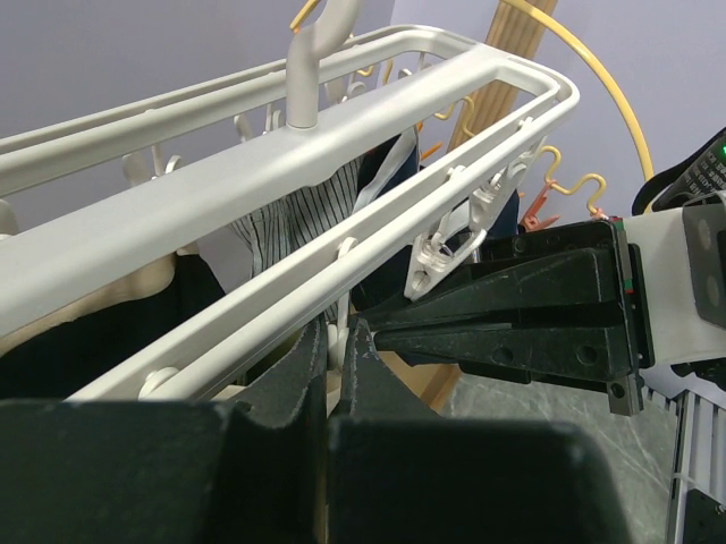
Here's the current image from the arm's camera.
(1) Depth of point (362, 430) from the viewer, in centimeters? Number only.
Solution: 3.3
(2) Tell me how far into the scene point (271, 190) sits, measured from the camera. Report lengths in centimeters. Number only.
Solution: 16.3
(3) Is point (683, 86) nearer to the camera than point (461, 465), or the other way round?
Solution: point (461, 465)
